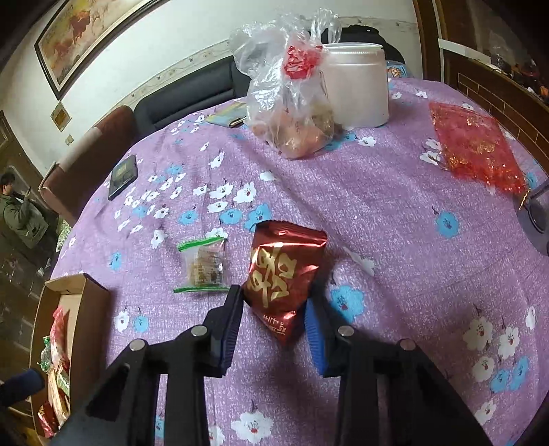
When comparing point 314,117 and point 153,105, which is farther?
point 153,105

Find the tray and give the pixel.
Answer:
(81, 288)

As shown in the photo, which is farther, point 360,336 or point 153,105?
point 153,105

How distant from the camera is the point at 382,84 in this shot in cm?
16.8

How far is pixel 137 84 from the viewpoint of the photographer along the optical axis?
3.551 feet

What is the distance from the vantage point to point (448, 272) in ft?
0.335

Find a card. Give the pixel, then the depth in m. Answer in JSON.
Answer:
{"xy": [228, 115], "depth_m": 0.342}

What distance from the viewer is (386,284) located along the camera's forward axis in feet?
0.372

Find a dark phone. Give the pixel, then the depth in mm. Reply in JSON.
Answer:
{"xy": [123, 175], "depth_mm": 360}

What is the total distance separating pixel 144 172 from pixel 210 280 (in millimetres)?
310

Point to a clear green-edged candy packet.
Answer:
[202,266]

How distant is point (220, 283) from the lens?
14.6cm

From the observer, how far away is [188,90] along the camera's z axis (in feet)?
3.354

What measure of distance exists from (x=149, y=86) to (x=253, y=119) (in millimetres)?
1658

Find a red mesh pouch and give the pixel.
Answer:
(475, 148)

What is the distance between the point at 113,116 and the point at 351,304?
1.841 metres

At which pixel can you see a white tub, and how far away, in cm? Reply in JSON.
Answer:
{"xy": [355, 86], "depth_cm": 17.1}

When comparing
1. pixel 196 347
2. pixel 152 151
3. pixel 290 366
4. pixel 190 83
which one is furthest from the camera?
pixel 190 83

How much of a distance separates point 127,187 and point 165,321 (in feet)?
1.018

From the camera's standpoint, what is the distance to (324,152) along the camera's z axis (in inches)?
8.04

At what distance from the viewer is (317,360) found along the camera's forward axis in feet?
0.241

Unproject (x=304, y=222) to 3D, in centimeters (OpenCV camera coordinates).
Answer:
(2.2, -0.9, 13.5)

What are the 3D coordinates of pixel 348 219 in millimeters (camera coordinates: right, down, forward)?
(57, -12, 148)
